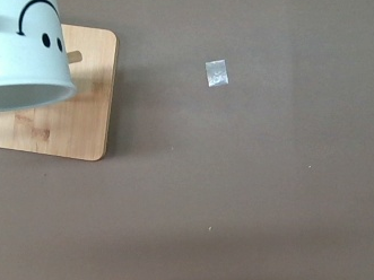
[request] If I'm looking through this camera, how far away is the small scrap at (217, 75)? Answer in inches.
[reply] 21.7 in
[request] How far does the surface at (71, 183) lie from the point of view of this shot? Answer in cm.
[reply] 56.1 cm
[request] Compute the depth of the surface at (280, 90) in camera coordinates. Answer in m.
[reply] 0.544 m
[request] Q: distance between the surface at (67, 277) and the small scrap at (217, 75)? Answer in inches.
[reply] 12.7 in
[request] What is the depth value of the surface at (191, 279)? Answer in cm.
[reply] 54.7 cm
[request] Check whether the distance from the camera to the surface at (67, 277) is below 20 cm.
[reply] no
